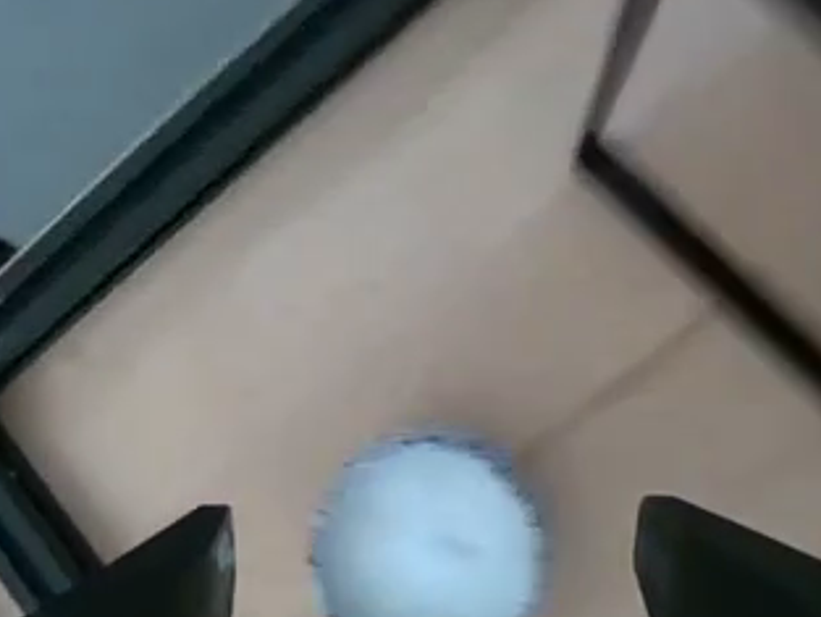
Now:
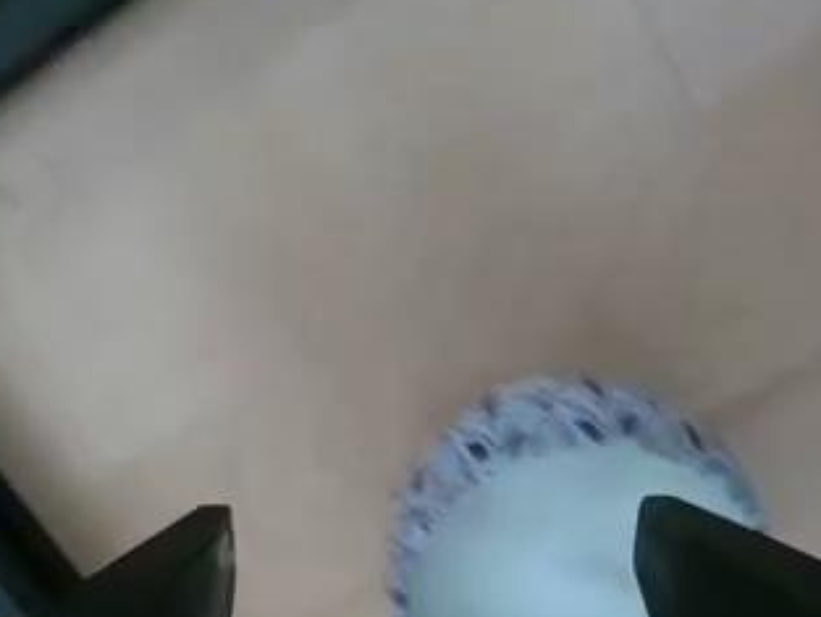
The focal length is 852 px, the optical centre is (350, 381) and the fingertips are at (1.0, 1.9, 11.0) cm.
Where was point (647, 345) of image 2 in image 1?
[469, 408]
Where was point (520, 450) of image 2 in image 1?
[390, 467]
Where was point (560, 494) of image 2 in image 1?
[412, 492]
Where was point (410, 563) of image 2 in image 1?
[316, 536]
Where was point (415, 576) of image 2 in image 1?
[322, 545]
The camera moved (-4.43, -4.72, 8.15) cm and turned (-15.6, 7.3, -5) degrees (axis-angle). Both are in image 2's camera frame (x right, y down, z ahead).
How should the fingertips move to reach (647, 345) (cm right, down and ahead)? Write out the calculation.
Match in image 1: (469, 408)
Lens distortion: small
Corrected for the turn = (469, 408) rotated by (15.6, -7.3, 5) degrees = (368, 179)
Parallax in x = 368 - 647 = -279 px
Pixels from centre = 368 - 350 = 18 px
Depth = (focal length * move right - pixels from centre * move ahead) / parallax = (852 * (-4.43) - 18 * 8.15) / (-279) = (-3774.36 - 146.7) / (-279) = -3921.06 / (-279) = 14.1 cm
Right of the camera = (x - centre x) * depth / focal length = (647 - 350) * 14.1 / 852 = 4.9 cm
Down from the camera = (y - centre y) * depth / focal length = (345 - 381) * 14.1 / 852 = -0.6 cm
From the fingertips = (right, down, depth) - fingertips = (4.9, -0.6, 14.1) - (1.0, 1.9, 11.0) = (3.9, -2.5, 3.1) cm
Between the fingers? no
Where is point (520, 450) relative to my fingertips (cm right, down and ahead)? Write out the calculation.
Match in image 1: (390, 467)
Lens distortion: small
Corrected for the turn = (390, 467) rotated by (15.6, -7.3, 5) degrees = (283, 232)
Parallax in x = 283 - 520 = -237 px
Pixels from centre = 283 - 350 = -67 px
Depth = (focal length * move right - pixels from centre * move ahead) / parallax = (852 * (-4.43) - (-67) * 8.15) / (-237) = (-3774.36 - (-546.05)) / (-237) = -3228.31 / (-237) = 13.6 cm
Right of the camera = (x - centre x) * depth / focal length = (520 - 350) * 13.6 / 852 = 2.7 cm
Down from the camera = (y - centre y) * depth / focal length = (450 - 381) * 13.6 / 852 = 1.1 cm
From the fingertips = (right, down, depth) - fingertips = (2.7, 1.1, 13.6) - (1.0, 1.9, 11.0) = (1.7, -0.8, 2.6) cm
Between the fingers? no
